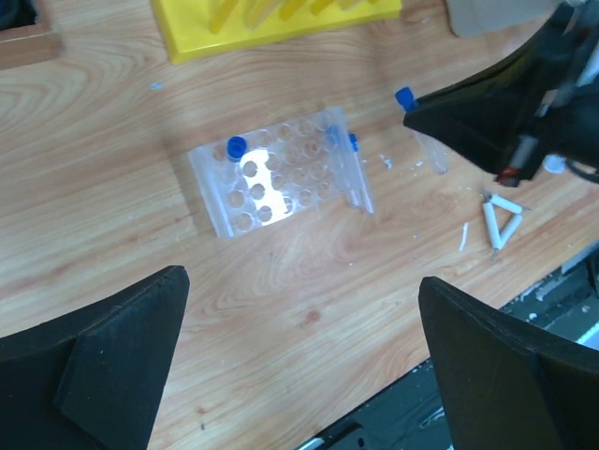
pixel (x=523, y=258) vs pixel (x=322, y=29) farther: Pixel (x=523, y=258)
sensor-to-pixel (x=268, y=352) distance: 14.8 inches
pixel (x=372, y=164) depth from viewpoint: 16.2 inches
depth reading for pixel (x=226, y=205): 13.3 inches
